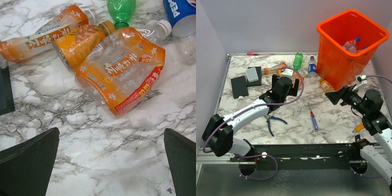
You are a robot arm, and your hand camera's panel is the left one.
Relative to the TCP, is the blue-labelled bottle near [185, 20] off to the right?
yes
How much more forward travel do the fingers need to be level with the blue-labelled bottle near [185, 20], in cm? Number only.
24.5
